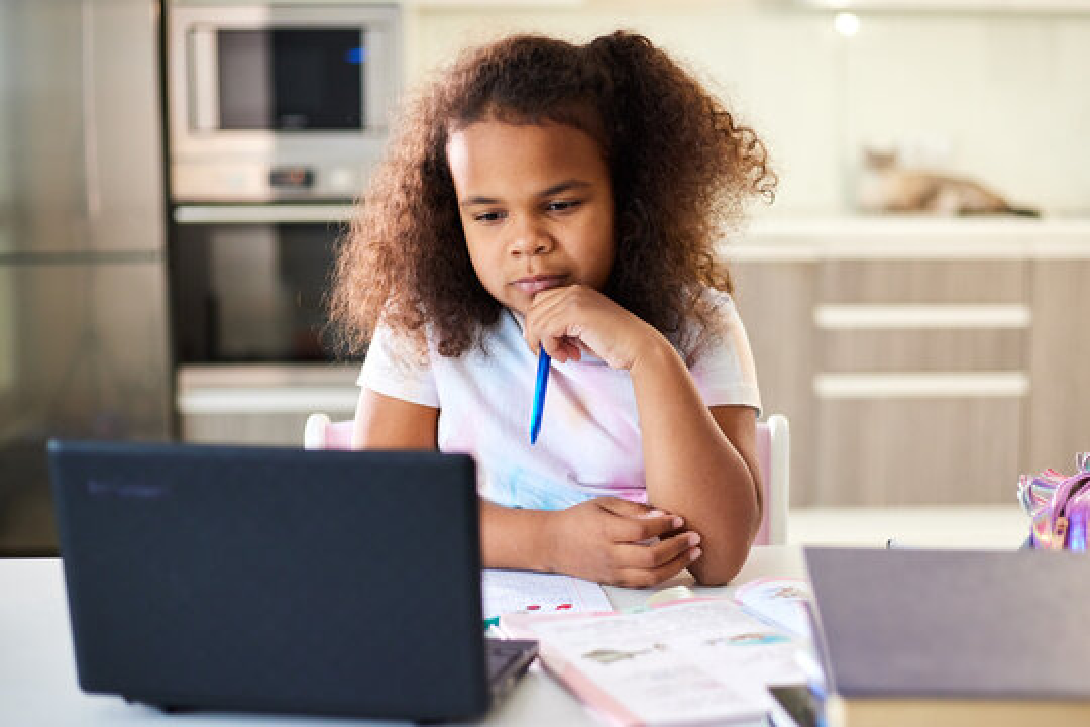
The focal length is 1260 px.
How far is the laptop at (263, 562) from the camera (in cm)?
65.7
